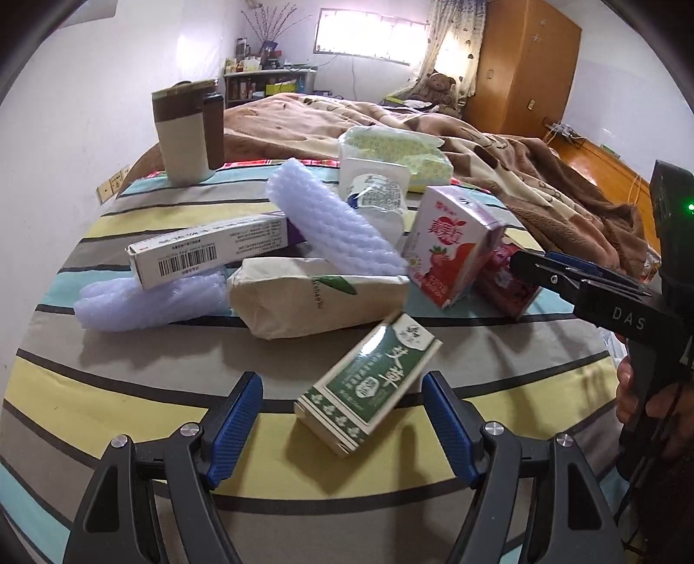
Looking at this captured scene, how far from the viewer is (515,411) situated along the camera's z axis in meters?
0.133

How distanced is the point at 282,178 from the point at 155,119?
0.759 feet

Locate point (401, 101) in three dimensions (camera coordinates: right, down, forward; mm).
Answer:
(476, -1688, 1707)

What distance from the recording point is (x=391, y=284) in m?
0.125

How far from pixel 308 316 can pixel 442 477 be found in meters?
0.106

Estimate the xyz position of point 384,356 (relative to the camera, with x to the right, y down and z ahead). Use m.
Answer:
(0.017, 0.023, 0.116)

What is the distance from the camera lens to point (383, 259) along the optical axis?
155 millimetres

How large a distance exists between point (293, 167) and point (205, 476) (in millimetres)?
167

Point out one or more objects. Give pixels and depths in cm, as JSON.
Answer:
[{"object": "striped desk", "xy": [130, 391], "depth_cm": 11.0}, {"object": "green carton", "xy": [368, 386], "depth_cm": 10.6}]

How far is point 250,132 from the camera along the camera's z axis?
0.478 meters

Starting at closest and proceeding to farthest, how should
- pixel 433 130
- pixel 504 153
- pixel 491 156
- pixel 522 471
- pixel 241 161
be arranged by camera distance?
pixel 522 471 → pixel 241 161 → pixel 491 156 → pixel 433 130 → pixel 504 153

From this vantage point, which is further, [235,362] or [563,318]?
[563,318]

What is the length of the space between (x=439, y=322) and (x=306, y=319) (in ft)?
0.306

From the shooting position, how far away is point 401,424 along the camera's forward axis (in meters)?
0.125

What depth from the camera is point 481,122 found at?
1.614 meters

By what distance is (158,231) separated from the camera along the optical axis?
0.204 m

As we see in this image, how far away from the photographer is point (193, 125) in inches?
7.95

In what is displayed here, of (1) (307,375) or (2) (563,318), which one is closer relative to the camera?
(1) (307,375)
